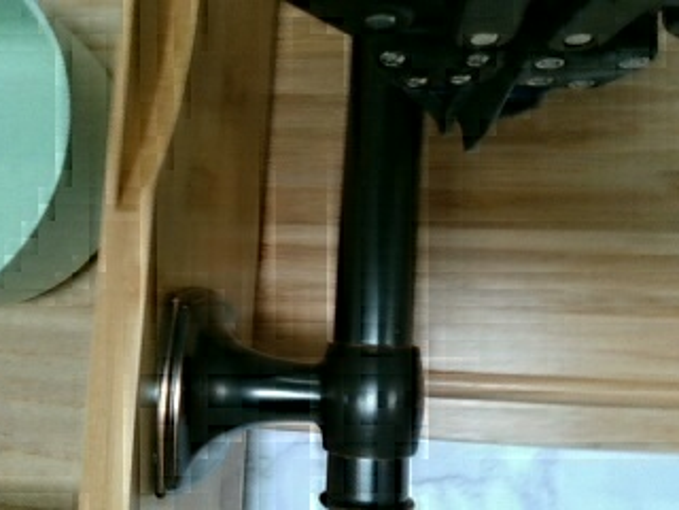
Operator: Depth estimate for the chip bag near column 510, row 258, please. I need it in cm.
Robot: not in view
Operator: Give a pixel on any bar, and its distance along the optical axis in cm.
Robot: column 378, row 264, 17.4 centimetres
